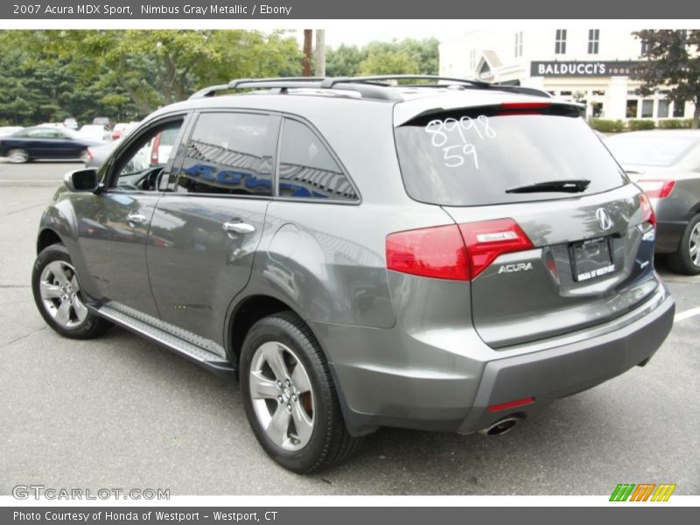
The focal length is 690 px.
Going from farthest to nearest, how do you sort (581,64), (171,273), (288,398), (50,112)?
(50,112), (581,64), (171,273), (288,398)

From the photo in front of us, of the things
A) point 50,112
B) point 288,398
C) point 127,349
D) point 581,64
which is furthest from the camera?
point 50,112

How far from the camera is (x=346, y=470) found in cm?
339

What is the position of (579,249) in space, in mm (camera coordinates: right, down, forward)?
(1012, -56, 3045)

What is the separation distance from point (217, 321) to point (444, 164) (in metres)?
1.53

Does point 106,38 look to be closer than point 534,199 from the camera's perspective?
No

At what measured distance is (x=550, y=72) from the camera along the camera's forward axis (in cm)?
5181

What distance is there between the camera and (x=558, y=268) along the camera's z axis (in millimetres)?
2951

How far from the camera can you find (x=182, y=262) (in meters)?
3.83

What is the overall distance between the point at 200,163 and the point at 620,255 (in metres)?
2.27

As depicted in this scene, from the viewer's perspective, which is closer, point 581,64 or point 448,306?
point 448,306

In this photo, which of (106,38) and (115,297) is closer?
(115,297)

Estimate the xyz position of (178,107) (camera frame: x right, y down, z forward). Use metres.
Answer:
(-1.04, -0.94, 4.19)

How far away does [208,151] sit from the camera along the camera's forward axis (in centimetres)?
386

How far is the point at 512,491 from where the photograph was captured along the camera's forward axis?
10.5ft

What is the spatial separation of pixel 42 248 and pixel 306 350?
11.3 ft

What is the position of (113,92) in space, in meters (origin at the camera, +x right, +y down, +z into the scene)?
(-23.11, -16.62, 67.50)

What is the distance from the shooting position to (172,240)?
3904 mm

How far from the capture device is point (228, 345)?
12.0 ft

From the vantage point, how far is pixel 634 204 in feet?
11.3

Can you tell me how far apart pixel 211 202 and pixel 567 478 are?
2270 millimetres

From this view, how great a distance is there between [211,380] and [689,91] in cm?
3981

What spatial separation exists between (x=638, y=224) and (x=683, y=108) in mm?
45110
